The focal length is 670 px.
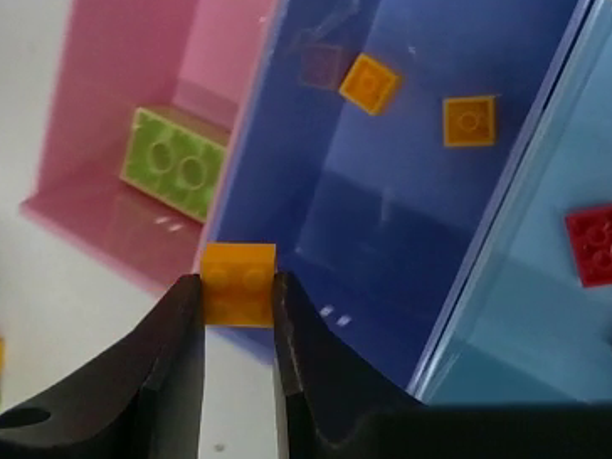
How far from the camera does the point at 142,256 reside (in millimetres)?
223

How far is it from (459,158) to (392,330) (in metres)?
0.064

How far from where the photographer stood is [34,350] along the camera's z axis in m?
0.349

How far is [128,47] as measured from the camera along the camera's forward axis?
23.9 cm

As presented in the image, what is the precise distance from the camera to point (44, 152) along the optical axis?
22.5cm

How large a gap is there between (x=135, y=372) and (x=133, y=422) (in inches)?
0.77

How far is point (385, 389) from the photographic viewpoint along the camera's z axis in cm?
8.4

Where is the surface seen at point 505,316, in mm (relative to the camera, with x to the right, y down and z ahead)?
(69, 30, 238)

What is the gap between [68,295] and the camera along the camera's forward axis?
1.086 ft

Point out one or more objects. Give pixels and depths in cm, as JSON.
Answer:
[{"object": "orange brick", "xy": [239, 278], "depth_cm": 14.4}]

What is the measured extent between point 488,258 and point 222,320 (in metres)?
0.069

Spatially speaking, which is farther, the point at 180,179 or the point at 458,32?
the point at 180,179

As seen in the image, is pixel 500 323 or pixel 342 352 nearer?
pixel 342 352

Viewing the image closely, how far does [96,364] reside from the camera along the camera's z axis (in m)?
0.093

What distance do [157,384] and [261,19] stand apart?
0.198 meters

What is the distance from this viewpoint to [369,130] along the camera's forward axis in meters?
0.246

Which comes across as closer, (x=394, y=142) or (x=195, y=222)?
(x=394, y=142)

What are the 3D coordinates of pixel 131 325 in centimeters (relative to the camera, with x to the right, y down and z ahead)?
(-8.4, 4.6, 31.6)
